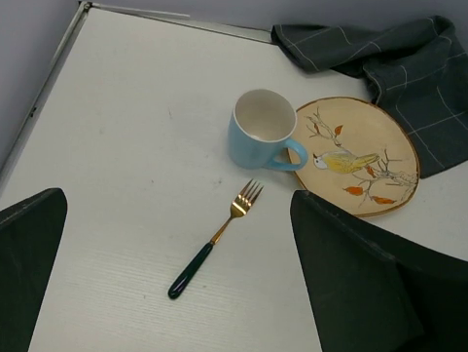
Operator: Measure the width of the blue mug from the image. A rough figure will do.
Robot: approximately 82 mm
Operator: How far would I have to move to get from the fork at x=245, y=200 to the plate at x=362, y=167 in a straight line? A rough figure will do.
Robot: approximately 184 mm
